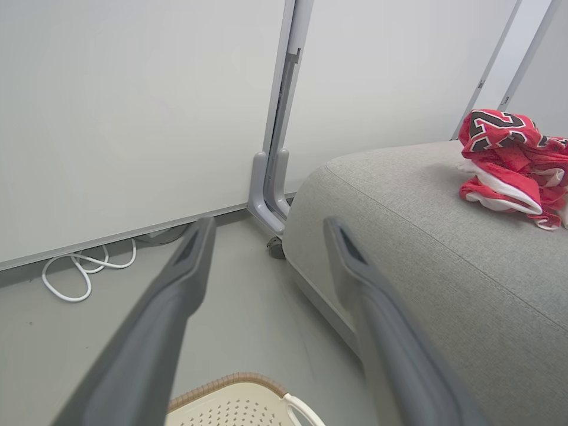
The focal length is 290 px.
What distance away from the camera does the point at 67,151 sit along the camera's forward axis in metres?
0.51

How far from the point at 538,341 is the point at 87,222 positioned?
0.76m

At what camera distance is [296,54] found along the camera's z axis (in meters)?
0.68

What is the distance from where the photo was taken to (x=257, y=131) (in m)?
0.74

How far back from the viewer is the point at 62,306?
577 mm

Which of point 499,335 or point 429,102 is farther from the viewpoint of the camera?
point 429,102

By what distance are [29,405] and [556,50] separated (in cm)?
179.3

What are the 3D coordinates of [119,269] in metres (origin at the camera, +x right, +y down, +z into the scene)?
(-0.392, 0.135, 0.680)

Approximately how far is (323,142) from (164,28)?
1.808 feet

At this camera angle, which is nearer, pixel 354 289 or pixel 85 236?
pixel 354 289

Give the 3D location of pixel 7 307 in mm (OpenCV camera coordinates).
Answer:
(-556, 192, 551)

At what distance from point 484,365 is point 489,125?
31.4cm

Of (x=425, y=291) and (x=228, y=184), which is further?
(x=228, y=184)

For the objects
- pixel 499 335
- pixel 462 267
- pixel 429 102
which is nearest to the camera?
pixel 499 335

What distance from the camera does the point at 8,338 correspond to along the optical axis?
50.3cm

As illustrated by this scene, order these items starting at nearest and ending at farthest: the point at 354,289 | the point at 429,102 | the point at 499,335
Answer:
the point at 354,289, the point at 499,335, the point at 429,102

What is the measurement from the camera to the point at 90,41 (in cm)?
44.0

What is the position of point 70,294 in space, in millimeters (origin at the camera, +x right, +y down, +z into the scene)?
(-456, 176, 600)

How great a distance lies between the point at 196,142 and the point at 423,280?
20.97 inches

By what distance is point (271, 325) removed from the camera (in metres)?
0.63

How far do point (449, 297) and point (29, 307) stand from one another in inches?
29.63

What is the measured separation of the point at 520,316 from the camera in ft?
1.03

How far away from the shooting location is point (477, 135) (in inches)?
16.28
